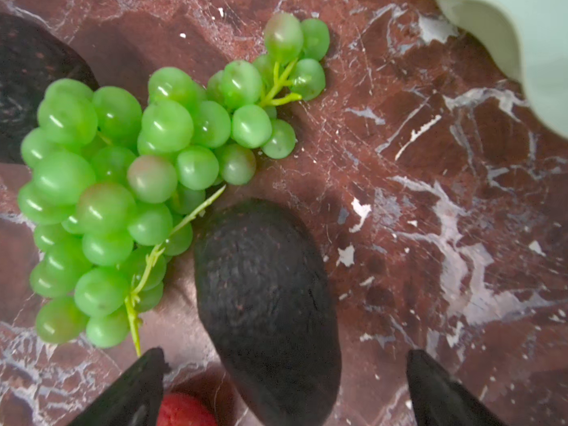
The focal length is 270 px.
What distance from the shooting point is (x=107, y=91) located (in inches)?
4.31

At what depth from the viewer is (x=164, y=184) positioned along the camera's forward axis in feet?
0.348

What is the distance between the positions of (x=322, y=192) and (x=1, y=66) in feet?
0.494

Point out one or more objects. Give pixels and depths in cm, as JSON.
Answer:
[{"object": "red apple", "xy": [185, 422], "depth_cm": 12.5}]

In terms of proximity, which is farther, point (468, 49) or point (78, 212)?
point (468, 49)

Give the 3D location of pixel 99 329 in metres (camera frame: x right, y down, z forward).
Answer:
(-0.081, 0.048, 0.121)

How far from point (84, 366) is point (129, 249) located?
0.308ft

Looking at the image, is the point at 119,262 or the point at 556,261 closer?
the point at 119,262

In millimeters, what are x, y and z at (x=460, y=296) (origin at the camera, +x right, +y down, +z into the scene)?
(92, 40, 143)

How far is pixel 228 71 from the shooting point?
4.67 inches

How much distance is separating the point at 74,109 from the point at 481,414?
14.9 cm

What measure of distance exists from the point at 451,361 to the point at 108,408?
0.152m

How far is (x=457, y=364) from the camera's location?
0.143 metres

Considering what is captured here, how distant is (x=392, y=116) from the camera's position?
148mm

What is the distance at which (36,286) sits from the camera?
0.128 meters

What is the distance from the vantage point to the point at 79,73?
0.128m

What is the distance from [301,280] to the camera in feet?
0.328

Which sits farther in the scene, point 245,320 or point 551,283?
point 551,283
